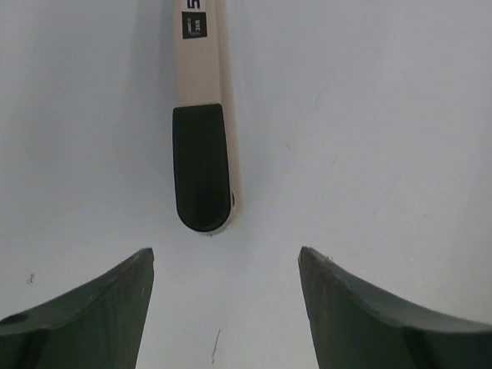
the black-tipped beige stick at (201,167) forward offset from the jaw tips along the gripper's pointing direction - 3.4 centimetres
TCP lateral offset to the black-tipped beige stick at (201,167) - left: 1.1 centimetres
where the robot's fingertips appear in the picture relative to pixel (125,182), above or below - below
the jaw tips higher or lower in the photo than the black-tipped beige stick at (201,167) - lower
